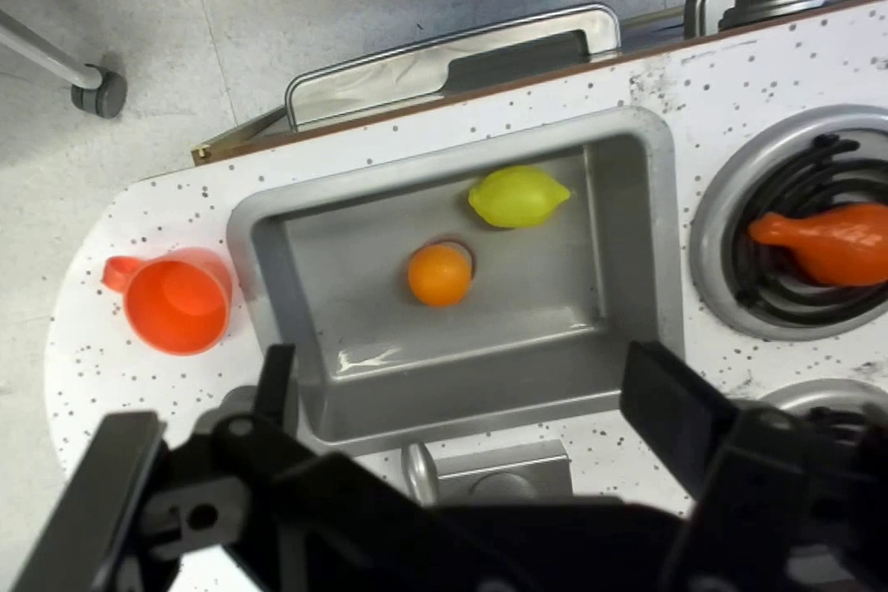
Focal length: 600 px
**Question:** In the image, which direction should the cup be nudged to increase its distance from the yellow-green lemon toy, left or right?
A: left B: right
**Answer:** A

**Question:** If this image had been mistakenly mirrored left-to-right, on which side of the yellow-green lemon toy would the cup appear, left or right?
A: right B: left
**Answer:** A

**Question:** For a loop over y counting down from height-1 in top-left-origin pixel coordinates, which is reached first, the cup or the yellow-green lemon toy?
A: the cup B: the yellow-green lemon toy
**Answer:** A

